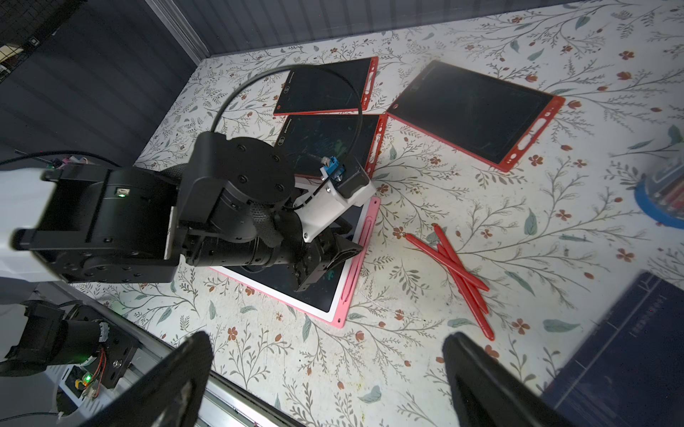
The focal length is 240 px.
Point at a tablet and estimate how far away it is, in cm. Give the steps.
Pixel: (485, 114)
Opposite edges: (416, 78), (537, 137)
Span in the image = sqrt((537 - 416)^2 + (137 - 78)^2) = 135 px
Actual span: about 22.1 cm
Distance = focal length * actual span / span in the image = 240 * 22.1 / 135 = 39.3 cm
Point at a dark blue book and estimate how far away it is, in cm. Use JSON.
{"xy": [585, 395], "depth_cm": 22.0}
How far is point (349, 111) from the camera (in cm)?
48.0
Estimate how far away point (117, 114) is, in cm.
65.0
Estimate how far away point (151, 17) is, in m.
0.700
